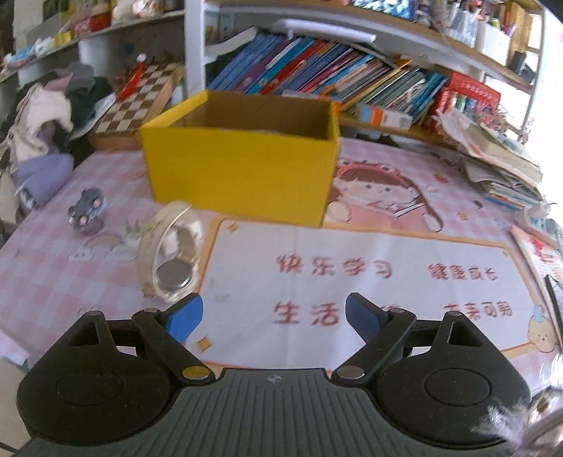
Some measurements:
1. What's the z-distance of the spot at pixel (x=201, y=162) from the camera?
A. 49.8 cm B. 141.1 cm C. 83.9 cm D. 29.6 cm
D.
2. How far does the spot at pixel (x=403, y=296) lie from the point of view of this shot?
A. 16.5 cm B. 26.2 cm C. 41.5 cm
B.
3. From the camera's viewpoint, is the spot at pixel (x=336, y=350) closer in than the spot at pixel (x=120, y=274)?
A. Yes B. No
A.
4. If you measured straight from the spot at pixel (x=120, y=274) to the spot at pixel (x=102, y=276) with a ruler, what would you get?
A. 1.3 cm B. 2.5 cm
B.
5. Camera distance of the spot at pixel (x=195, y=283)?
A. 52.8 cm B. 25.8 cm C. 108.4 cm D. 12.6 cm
B.
